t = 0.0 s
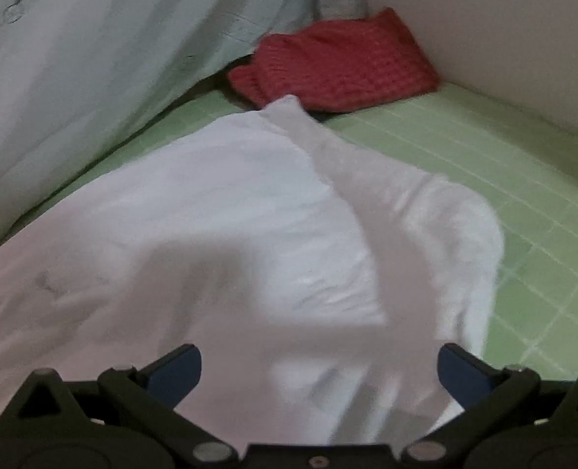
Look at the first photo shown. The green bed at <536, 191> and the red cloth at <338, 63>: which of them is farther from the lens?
It would be the red cloth.
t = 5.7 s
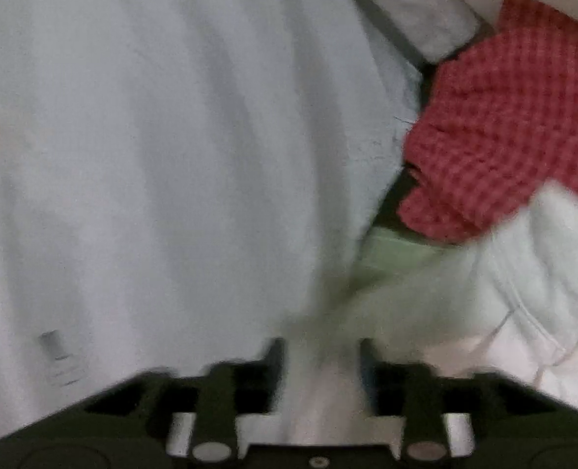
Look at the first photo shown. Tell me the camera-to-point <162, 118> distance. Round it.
23 in or so.
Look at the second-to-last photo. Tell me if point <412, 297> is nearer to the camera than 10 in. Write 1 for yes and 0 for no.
1
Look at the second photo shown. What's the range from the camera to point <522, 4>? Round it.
Looks like 10 in.
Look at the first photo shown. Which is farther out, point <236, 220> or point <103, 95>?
Point <103, 95> sits farther back.
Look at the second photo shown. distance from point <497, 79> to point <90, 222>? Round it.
Estimated: 14 in.
